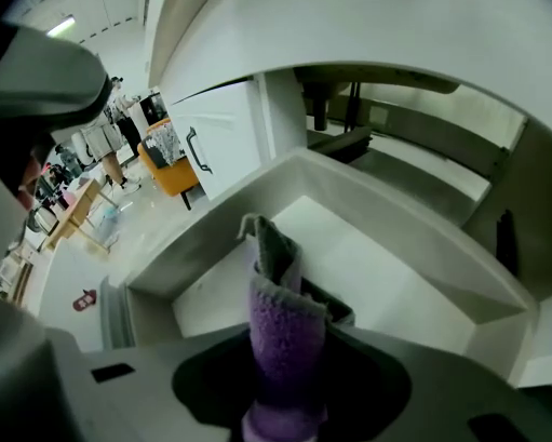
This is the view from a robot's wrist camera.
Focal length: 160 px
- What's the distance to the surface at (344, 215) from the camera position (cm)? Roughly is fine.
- 15 cm
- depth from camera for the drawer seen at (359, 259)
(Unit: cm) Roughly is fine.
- 13 cm
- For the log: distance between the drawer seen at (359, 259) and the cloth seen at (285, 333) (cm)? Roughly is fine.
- 10 cm
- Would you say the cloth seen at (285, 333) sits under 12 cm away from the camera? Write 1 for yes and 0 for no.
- 1
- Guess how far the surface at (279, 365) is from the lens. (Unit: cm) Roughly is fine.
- 6 cm
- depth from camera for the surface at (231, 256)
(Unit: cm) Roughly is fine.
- 17 cm
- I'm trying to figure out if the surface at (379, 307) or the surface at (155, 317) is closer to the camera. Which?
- The surface at (379, 307)
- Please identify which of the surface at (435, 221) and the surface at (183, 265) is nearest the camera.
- The surface at (435, 221)
